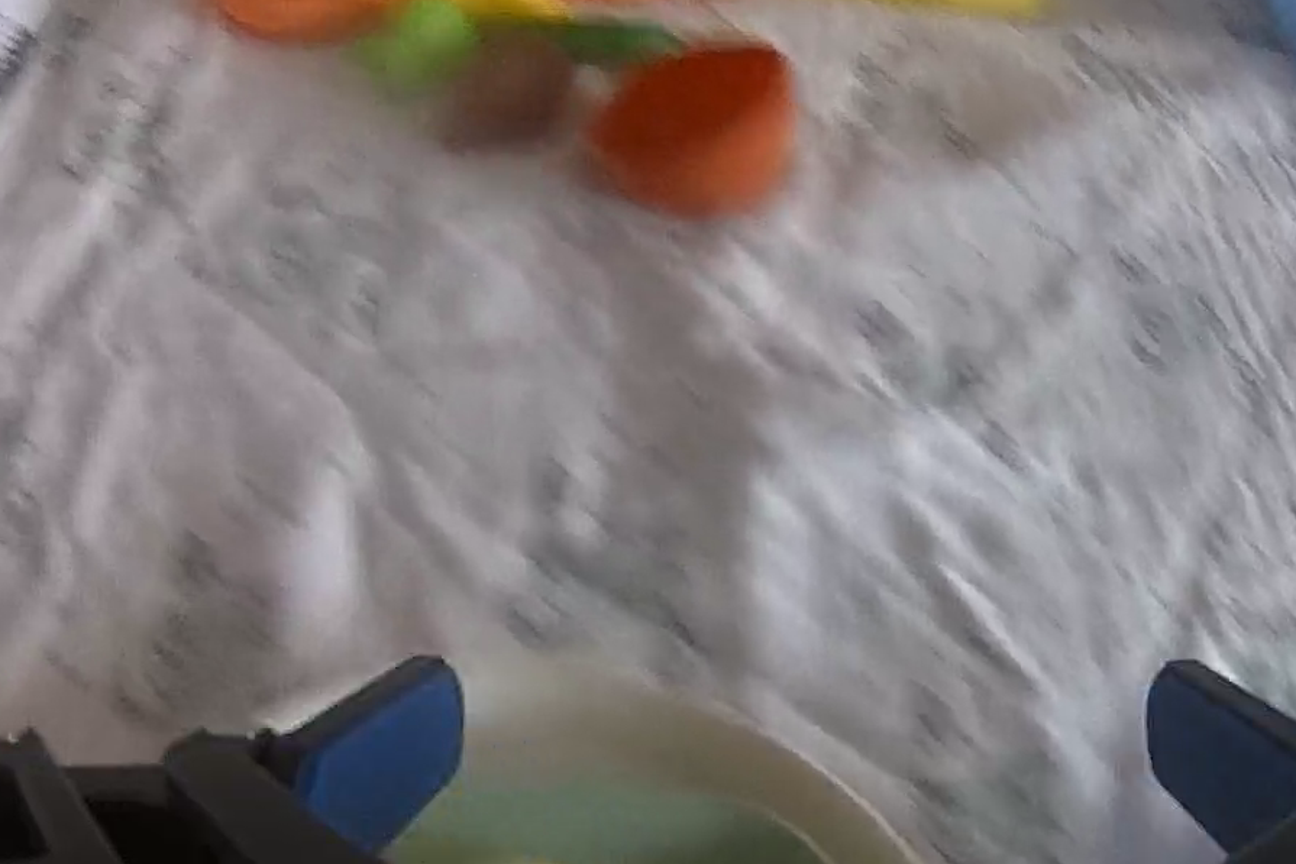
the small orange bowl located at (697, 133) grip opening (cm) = 6.2
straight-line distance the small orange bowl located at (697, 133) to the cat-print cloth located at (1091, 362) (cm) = 14.1
